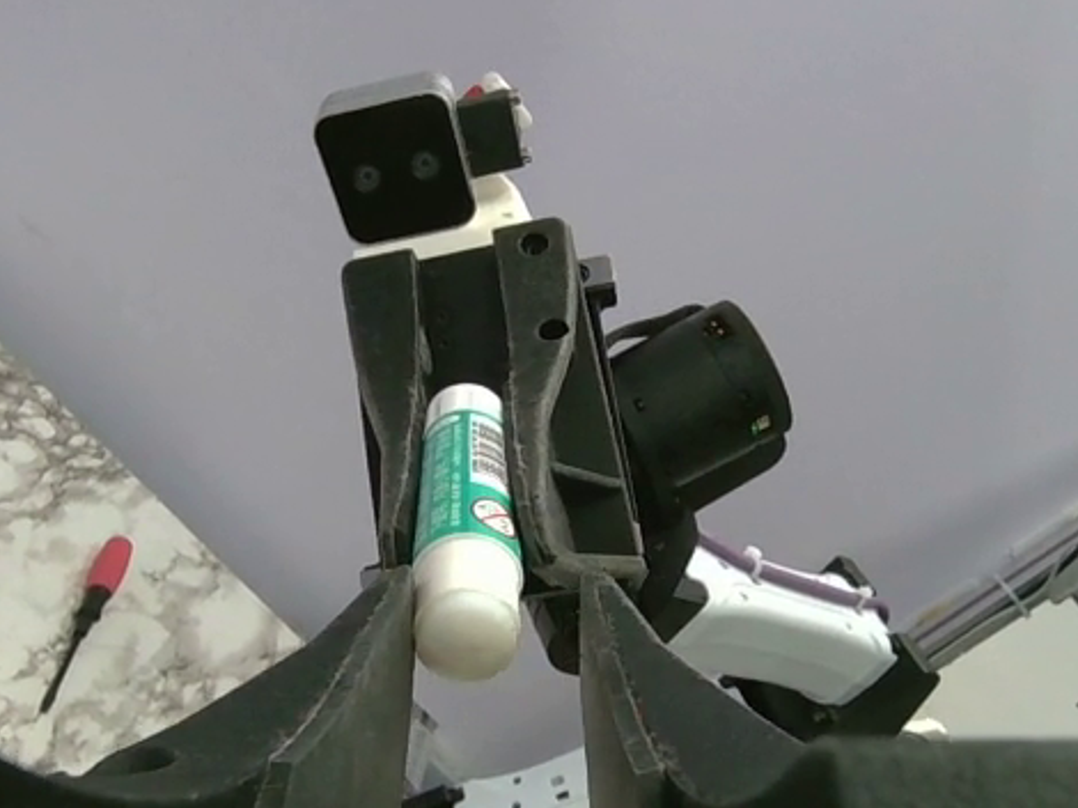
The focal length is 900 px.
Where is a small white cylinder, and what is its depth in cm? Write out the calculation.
Position in the image: (469, 554)
Edge pixels: (416, 532), (514, 532)
Span in pixels = 514 - 416 = 98 px
Real span ≈ 1.8 cm
Depth = focal length × real span / span in pixels = 900 × 1.8 / 98 = 16.5 cm
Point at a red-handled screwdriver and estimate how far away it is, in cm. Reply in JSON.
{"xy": [106, 572], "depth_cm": 65.1}
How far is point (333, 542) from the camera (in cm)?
83.0
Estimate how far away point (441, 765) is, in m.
0.88
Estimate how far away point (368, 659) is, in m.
0.10
